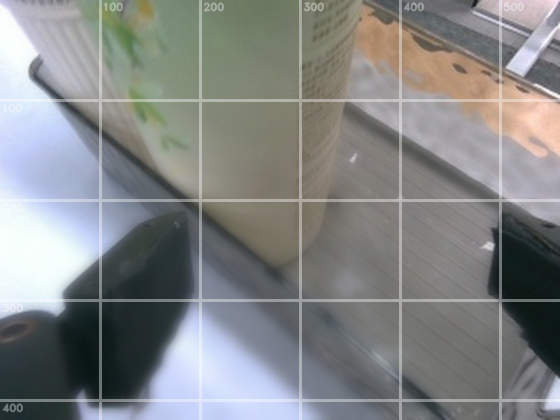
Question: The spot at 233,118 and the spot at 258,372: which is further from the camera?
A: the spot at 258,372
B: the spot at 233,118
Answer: A

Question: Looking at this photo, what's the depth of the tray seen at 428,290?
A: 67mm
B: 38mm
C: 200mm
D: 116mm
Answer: C

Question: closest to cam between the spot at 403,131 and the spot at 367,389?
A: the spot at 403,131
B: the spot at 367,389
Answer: B

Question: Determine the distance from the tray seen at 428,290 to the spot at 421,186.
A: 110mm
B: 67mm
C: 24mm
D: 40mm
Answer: B

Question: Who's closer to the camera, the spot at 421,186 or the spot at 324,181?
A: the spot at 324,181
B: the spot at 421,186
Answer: A

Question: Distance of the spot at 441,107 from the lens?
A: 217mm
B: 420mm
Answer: A

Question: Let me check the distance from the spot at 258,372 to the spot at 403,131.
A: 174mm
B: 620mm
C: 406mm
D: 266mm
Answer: A

